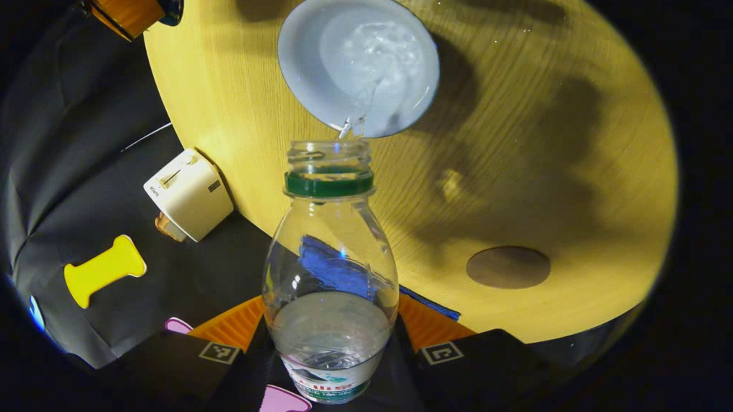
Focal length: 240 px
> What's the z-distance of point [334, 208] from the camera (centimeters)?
8.4 cm
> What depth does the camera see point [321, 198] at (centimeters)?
8.0 cm
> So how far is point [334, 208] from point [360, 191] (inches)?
0.5 in
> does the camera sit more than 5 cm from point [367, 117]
yep
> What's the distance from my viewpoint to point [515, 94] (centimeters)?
9.1 cm
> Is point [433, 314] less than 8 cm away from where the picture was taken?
nope
